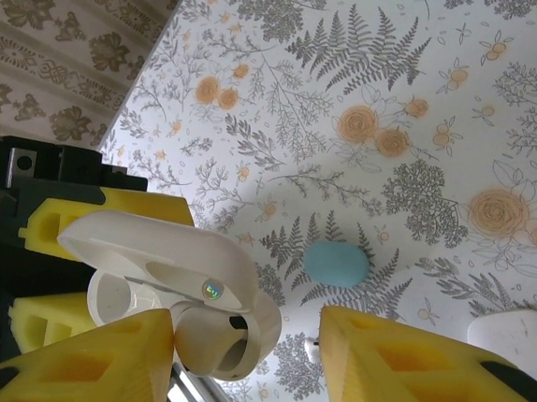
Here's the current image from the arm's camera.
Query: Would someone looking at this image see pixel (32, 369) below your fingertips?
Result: Yes.
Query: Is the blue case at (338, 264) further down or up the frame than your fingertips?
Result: Up.
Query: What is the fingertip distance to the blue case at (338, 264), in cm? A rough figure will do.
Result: Roughly 26 cm.
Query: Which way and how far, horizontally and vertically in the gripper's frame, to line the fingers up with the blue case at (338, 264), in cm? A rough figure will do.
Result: 9 cm to the right and 14 cm down.
